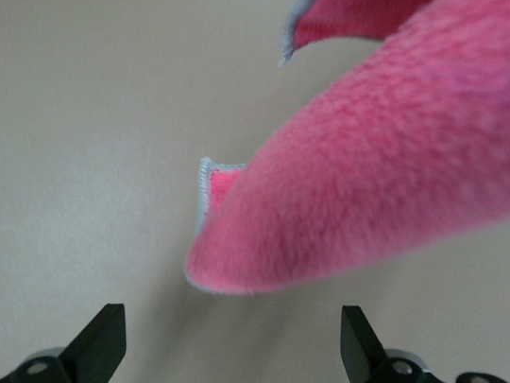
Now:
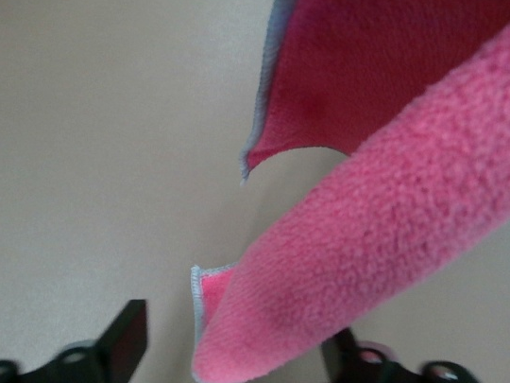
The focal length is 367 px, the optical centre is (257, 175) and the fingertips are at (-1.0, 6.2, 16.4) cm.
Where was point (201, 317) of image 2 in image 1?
[205, 213]
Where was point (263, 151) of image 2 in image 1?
[316, 25]
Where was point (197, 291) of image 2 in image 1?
[205, 186]
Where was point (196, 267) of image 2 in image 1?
[208, 159]
